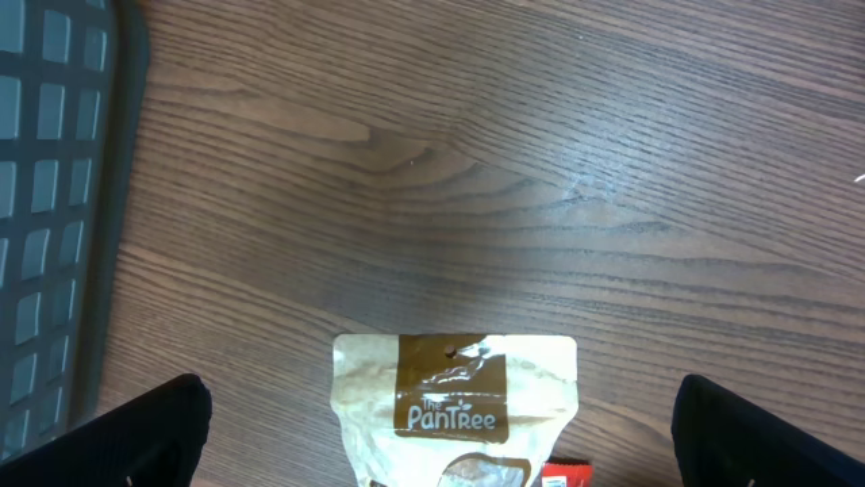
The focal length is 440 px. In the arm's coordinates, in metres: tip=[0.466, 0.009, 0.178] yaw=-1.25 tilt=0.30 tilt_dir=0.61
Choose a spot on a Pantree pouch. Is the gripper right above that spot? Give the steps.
Pantree pouch: at (454, 403)
Spot straight below the gripper: (459, 250)
Offset right in the picture ≈ -0.001 m
Offset up in the picture ≈ -0.094 m
Picture right, in the arm's axes = (cos(yaw), sin(yaw)) = (cos(-1.25), sin(-1.25)) = (0.315, -0.949)
Picture up, in the arm's axes = (-sin(yaw), cos(yaw)) = (0.949, 0.315)
Move = offset right × picture right + offset up × picture up = -0.001 × (0.315, -0.949) + (-0.094) × (0.949, 0.315) = (-0.090, -0.029) m
Goal = tip + move = (0.466, 0.009) + (-0.090, -0.029) = (0.376, -0.020) m
Distance to move = √((-0.090)² + (-0.029)²) = 0.095 m
Lined up (within 0.02 m)? 0.095 ≥ 0.02, so no
